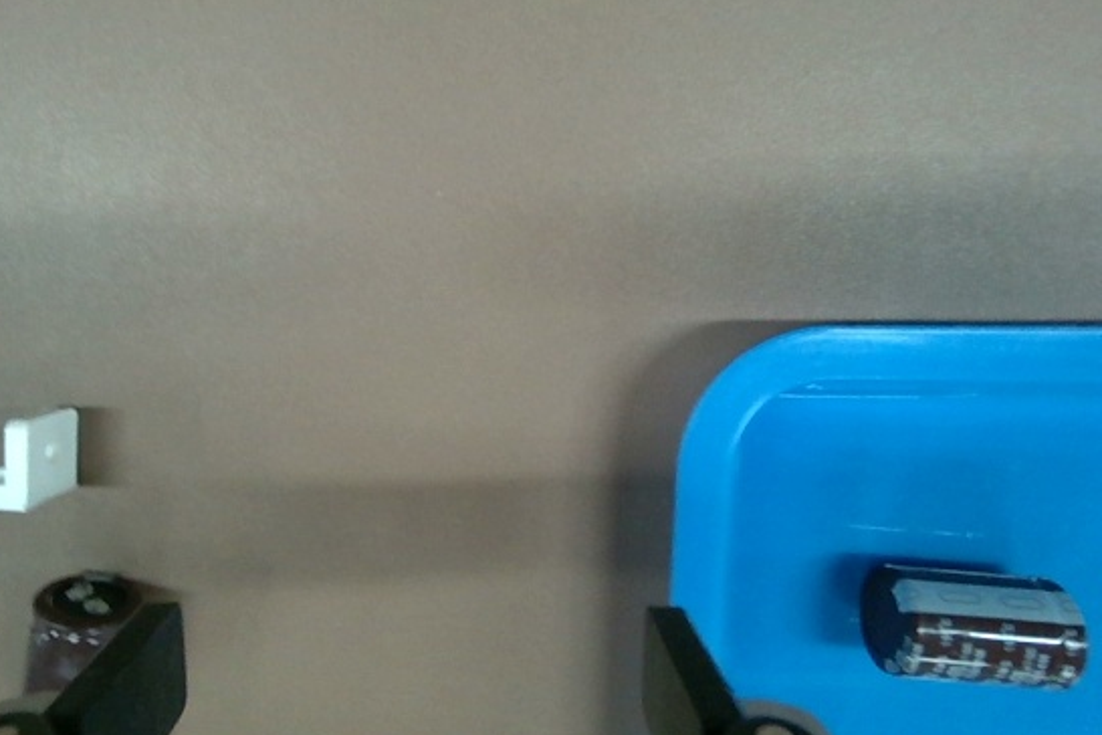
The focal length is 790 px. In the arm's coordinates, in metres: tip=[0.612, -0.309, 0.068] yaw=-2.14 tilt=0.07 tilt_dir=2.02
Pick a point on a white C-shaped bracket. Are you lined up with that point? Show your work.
White C-shaped bracket: at (41, 445)
Where the gripper would land: (438, 520)
Gap right in the picture ≈ -0.111 m
Gap up in the picture ≈ 0.030 m
Picture right, in the arm's axes = (cos(yaw), sin(yaw)) = (cos(-2.14), sin(-2.14)) = (-0.539, -0.842)
Picture up, in the arm's axes = (-sin(yaw), cos(yaw)) = (0.842, -0.539)
Move = gap right * picture right + gap up * picture up = -0.111 * (-0.539, -0.842) + 0.030 * (0.842, -0.539) = (0.085, 0.077) m
New position = tip + move = (0.612, -0.309) + (0.085, 0.077) = (0.697, -0.232) m
Distance to move = sqrt(0.085^2 + 0.077^2) = 0.115 m
Lined up (within 0.02 m)? 0.115 >= 0.02, so no
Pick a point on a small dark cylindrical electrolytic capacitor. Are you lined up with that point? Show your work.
Small dark cylindrical electrolytic capacitor: at (937, 624)
Where the gripper would land: (438, 520)
Gap right in the picture ≈ 0.133 m
Gap up in the picture ≈ -0.018 m
Picture right, in the arm's axes = (cos(yaw), sin(yaw)) = (cos(-2.14), sin(-2.14)) = (-0.539, -0.842)
Picture up, in the arm's axes = (-sin(yaw), cos(yaw)) = (0.842, -0.539)
Move = gap right * picture right + gap up * picture up = 0.133 * (-0.539, -0.842) + (-0.018) * (0.842, -0.539) = (-0.087, -0.102) m
New position = tip + move = (0.612, -0.309) + (-0.087, -0.102) = (0.525, -0.411) m
Distance to move = sqrt((-0.087)^2 + (-0.102)^2) = 0.134 m
Lined up (within 0.02 m)? 0.134 >= 0.02, so no
